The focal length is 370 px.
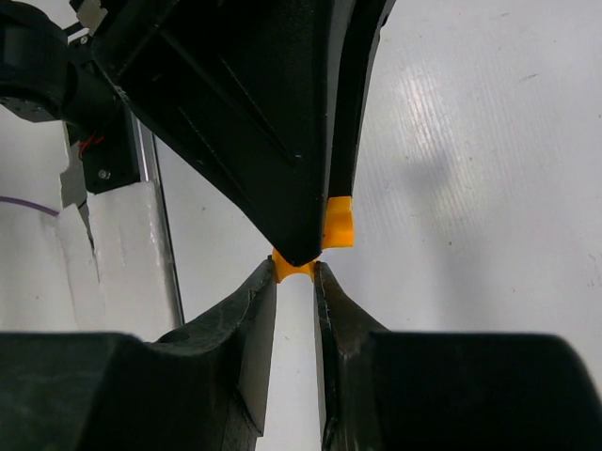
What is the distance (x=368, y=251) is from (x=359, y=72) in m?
0.23

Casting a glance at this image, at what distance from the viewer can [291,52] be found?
95 millimetres

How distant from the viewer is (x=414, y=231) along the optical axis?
13.30 inches

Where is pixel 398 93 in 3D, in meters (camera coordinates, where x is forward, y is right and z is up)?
(0.353, 0.086, 0.125)

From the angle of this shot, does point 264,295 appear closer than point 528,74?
Yes

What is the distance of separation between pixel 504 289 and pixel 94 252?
44.1cm

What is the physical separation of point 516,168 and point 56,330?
21.30 inches

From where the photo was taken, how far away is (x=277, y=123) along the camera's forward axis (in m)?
0.10

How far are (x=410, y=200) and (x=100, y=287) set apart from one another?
1.189 ft

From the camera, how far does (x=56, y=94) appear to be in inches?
13.23

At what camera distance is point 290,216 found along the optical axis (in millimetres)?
118

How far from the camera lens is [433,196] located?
1.102ft

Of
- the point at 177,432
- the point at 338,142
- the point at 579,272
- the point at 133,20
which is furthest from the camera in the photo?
the point at 579,272

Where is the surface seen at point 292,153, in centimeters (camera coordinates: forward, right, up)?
(10.8, -0.5, 2.0)

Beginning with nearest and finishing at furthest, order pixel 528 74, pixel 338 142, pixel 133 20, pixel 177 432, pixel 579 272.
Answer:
1. pixel 177 432
2. pixel 133 20
3. pixel 338 142
4. pixel 579 272
5. pixel 528 74

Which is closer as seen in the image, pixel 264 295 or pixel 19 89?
pixel 264 295

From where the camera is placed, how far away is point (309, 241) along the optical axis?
0.12 metres

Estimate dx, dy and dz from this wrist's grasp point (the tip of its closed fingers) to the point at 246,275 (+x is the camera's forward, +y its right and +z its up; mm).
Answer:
(231, -58, -35)

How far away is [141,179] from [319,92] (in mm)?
377

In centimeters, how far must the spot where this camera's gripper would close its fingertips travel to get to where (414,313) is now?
21.8

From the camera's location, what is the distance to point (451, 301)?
32.4 cm

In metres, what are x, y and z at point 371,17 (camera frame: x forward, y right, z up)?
(0.125, 0.021, 0.071)

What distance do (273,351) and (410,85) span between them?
357mm

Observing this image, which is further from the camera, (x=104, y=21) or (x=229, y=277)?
(x=229, y=277)

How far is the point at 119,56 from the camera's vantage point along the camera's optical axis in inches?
3.77

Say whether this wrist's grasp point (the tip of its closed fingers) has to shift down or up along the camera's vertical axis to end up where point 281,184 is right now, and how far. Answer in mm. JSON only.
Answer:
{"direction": "up", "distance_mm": 30}

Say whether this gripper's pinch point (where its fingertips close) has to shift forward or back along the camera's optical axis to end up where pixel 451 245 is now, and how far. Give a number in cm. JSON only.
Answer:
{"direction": "forward", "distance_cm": 17.9}
